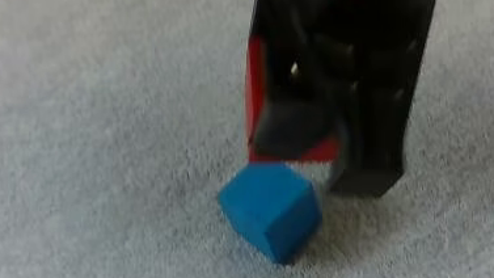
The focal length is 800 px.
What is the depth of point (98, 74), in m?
0.56
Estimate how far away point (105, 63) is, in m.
0.57
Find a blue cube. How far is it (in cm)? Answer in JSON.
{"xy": [267, 203], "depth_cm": 44.1}
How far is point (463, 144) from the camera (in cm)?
49.0
